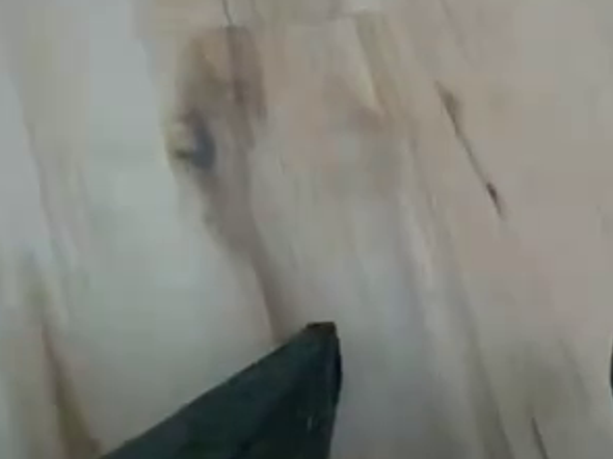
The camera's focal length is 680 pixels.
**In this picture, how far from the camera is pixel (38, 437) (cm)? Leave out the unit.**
10.0

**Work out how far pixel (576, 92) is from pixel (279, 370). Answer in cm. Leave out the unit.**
7.6

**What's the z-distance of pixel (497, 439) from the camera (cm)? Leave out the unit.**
10.2

